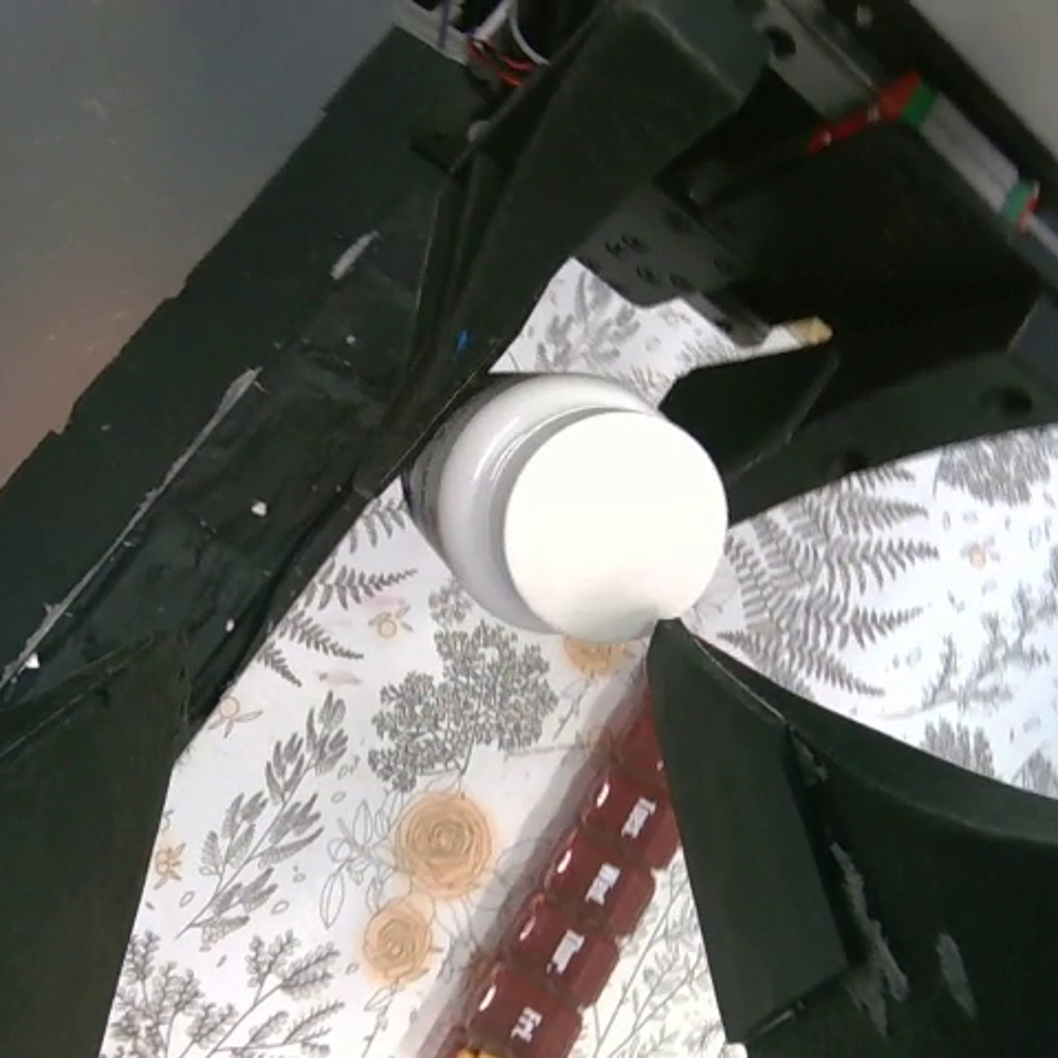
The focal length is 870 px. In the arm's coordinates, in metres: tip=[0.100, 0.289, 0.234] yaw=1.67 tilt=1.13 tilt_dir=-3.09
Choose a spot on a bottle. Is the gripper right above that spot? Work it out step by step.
Bottle: at (569, 505)
Spot straight below the gripper: (374, 718)
Error right in the image: about 0.023 m
Error up in the image: about 0.021 m
Image right, in the arm's axes = (cos(yaw), sin(yaw)) = (cos(1.67), sin(1.67)) = (-0.099, 0.995)
Image up, in the arm's axes = (-sin(yaw), cos(yaw)) = (-0.995, -0.099)
Move = error right * image right + error up * image up = 0.023 * (-0.099, 0.995) + 0.021 * (-0.995, -0.099) = (-0.023, 0.021) m
New position = tip + move = (0.100, 0.289) + (-0.023, 0.021) = (0.077, 0.310) m
Length of the move = sqrt((-0.023)^2 + 0.021^2) = 0.031 m
Lined up (within 0.02 m)? 0.031 >= 0.02, so no
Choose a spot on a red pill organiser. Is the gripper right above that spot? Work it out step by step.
Red pill organiser: at (549, 957)
Spot straight below the gripper: (374, 718)
Error right in the image: about 0.067 m
Error up in the image: about -0.089 m
Image right, in the arm's axes = (cos(yaw), sin(yaw)) = (cos(1.67), sin(1.67)) = (-0.099, 0.995)
Image up, in the arm's axes = (-sin(yaw), cos(yaw)) = (-0.995, -0.099)
Move = error right * image right + error up * image up = 0.067 * (-0.099, 0.995) + (-0.089) * (-0.995, -0.099) = (0.082, 0.075) m
New position = tip + move = (0.100, 0.289) + (0.082, 0.075) = (0.182, 0.364) m
Length of the move = sqrt(0.082^2 + 0.075^2) = 0.111 m
Lined up (within 0.02 m)? 0.111 >= 0.02, so no
